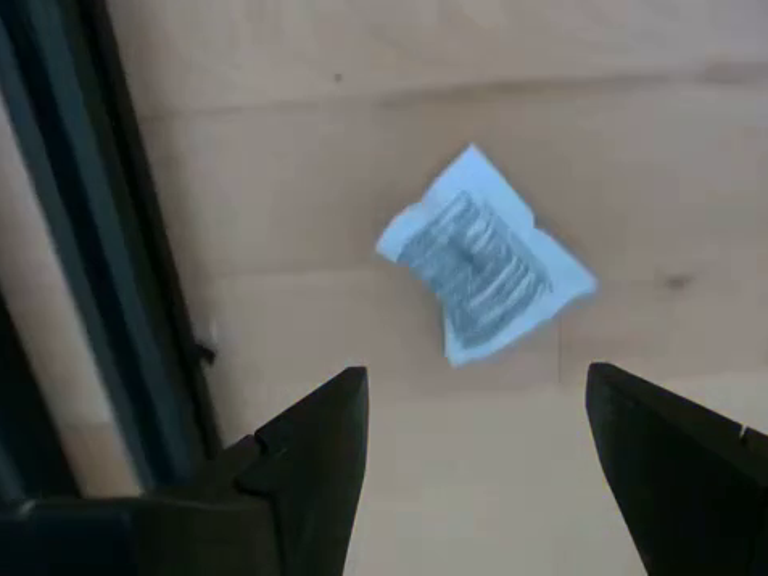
1. In the real world, how wide is the barcode near <466, 255>? Report lengths in mm.
38
